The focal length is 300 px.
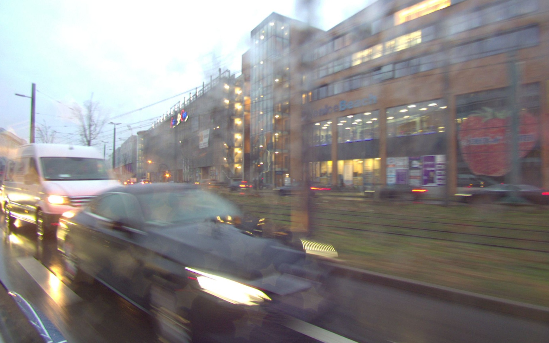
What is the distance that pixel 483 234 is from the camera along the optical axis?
8682 mm

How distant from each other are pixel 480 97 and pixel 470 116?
594 cm

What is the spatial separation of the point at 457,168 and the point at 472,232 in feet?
87.7

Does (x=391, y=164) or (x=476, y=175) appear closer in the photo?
(x=476, y=175)

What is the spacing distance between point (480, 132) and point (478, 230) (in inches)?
1024

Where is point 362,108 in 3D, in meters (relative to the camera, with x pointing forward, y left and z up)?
(39.55, -11.85, 8.23)

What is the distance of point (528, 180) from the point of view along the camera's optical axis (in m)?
27.7

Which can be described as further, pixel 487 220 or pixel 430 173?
pixel 430 173

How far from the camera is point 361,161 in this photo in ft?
130

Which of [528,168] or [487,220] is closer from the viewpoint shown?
[487,220]

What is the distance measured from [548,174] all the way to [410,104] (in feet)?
47.3

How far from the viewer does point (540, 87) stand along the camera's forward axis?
88.7ft

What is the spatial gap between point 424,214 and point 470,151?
71.3 ft

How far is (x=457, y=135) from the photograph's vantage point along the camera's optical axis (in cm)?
3162

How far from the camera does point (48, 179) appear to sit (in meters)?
7.50

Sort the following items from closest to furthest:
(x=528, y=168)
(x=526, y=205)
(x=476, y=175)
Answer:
1. (x=526, y=205)
2. (x=528, y=168)
3. (x=476, y=175)

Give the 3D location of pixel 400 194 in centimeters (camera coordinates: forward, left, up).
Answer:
(2463, -1049, -182)

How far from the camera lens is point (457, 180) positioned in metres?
31.7

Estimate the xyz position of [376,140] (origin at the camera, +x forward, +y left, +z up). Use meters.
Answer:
(18.36, -6.32, 1.90)

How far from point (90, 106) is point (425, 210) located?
18.8m

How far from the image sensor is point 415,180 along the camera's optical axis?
34.5 m

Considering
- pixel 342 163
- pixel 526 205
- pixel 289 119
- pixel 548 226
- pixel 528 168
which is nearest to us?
pixel 548 226

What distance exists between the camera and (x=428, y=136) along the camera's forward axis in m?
33.6
